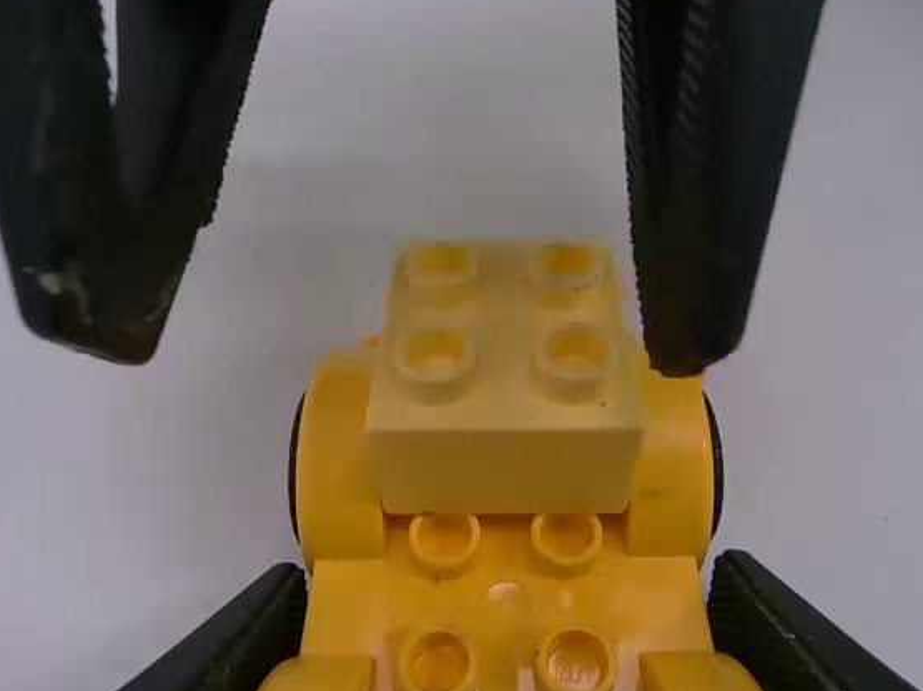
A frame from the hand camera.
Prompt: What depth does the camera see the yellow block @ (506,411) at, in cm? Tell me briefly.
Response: 7.8cm.

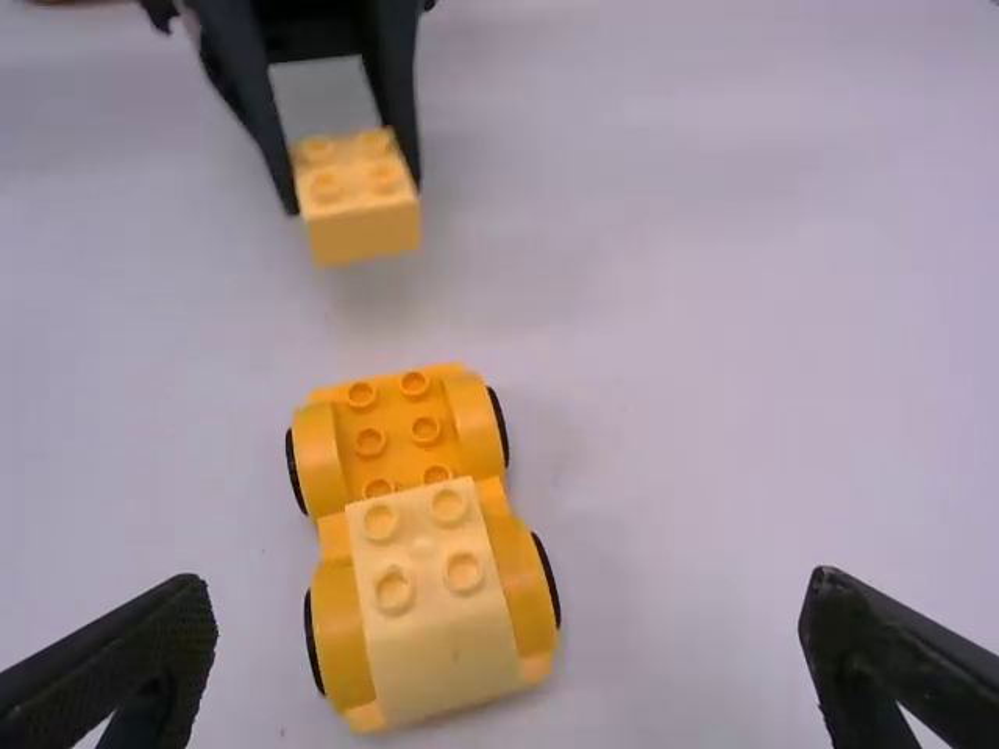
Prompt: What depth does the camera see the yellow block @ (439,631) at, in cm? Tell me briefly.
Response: 13.4cm.

